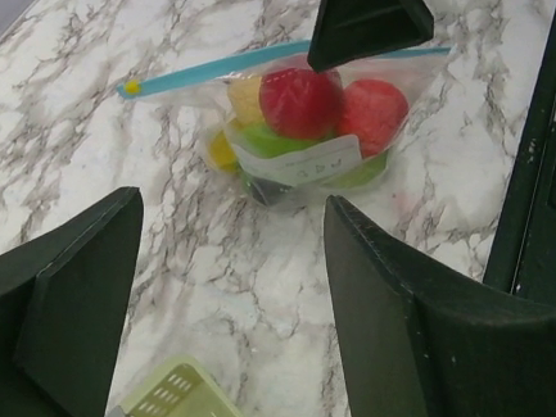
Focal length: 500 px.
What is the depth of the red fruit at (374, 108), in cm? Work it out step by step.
Real span: about 5.3 cm
Opposite edges: (351, 134), (394, 86)
Span in the image = sqrt((394 - 351)^2 + (134 - 86)^2) = 64 px
Distance from the camera = focal length * real span / span in the image = 500 * 5.3 / 64 = 41.4 cm
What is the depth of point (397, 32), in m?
0.266
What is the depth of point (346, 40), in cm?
28.2
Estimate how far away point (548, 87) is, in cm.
59.4
